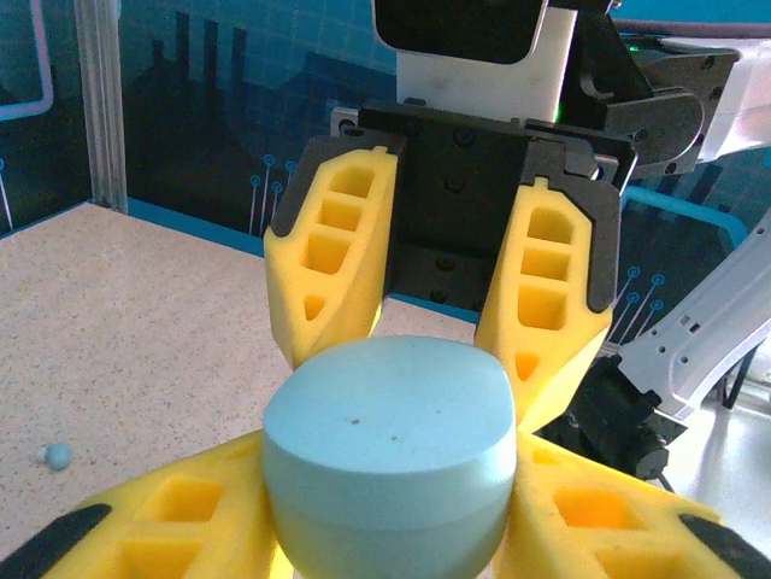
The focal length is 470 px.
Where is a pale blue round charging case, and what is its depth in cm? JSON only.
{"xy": [389, 446], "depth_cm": 6.1}
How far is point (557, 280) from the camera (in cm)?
10.4
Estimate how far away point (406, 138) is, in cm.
13.4
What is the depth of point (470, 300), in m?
0.17
